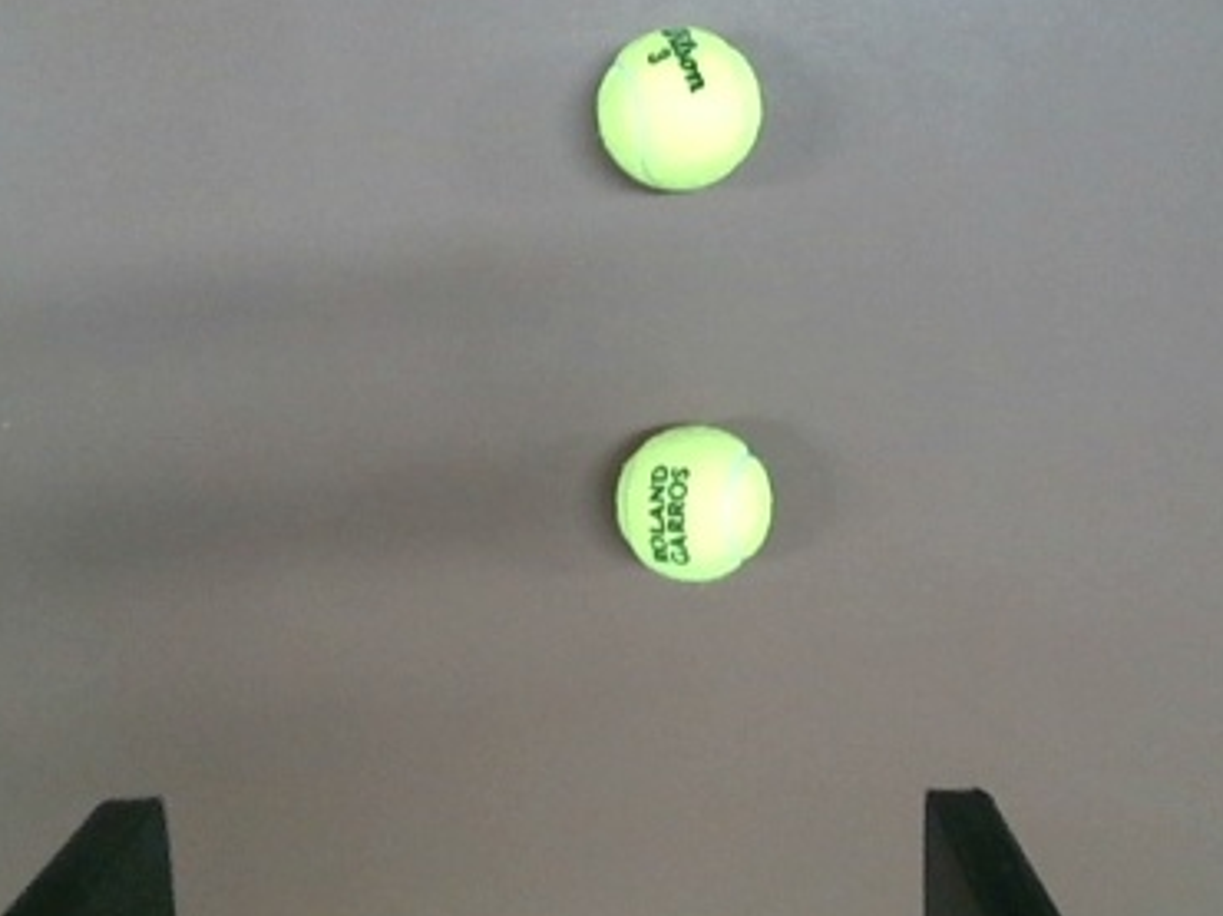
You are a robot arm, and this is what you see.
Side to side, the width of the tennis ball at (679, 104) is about 2.6 inches.
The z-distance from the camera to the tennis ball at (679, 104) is 20.1 inches.
